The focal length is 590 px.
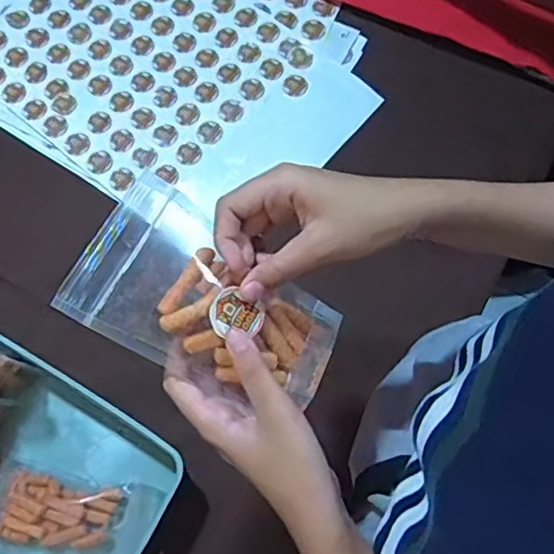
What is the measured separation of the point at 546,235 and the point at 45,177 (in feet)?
2.150

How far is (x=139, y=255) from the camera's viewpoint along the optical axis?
34.4 cm

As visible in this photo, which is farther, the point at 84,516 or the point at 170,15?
the point at 170,15

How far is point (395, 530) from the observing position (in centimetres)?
35.4

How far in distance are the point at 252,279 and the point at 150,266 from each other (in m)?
0.060

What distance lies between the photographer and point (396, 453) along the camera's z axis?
1.540 feet

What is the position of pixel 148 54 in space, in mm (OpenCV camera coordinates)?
(-169, -292, 778)

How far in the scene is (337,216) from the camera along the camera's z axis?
1.109 feet

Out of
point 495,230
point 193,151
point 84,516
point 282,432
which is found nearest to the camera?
point 282,432

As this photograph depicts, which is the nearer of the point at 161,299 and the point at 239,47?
the point at 161,299

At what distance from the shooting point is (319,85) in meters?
0.752

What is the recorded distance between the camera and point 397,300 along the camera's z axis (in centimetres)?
67.7

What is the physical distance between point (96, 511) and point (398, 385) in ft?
1.062

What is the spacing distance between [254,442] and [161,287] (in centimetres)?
10.5

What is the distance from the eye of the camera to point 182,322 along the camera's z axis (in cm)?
34.9

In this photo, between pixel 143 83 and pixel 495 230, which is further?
pixel 143 83

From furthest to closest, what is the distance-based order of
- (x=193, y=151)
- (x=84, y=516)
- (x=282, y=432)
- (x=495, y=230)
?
(x=193, y=151) → (x=84, y=516) → (x=495, y=230) → (x=282, y=432)

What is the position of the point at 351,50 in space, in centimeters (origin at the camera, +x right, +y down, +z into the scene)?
(9.8, -29.7, 77.9)

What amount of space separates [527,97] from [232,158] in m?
0.389

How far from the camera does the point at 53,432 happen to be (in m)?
0.636

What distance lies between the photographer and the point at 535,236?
38.5cm

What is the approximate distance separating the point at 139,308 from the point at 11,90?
0.559 m

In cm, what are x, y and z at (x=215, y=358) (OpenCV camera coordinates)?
(-3.8, 5.0, 36.1)
